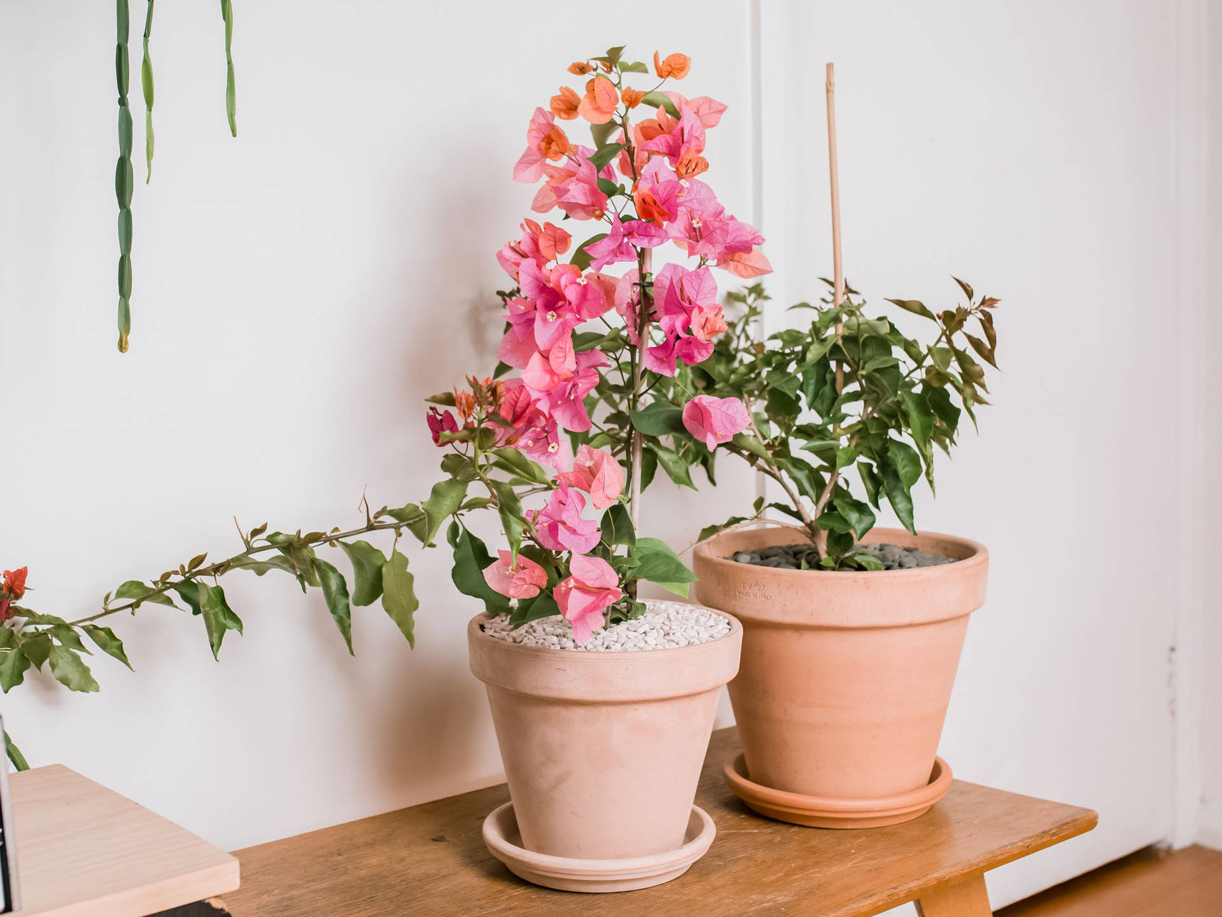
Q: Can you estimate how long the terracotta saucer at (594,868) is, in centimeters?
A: 15.2 cm.
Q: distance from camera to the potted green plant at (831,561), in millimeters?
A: 1333 mm.
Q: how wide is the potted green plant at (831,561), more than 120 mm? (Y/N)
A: Y.
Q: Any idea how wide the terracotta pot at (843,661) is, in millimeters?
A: 216 mm.
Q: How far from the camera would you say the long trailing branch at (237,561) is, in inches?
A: 45.6 in.
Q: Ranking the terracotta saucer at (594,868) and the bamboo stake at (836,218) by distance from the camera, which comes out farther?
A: The bamboo stake.
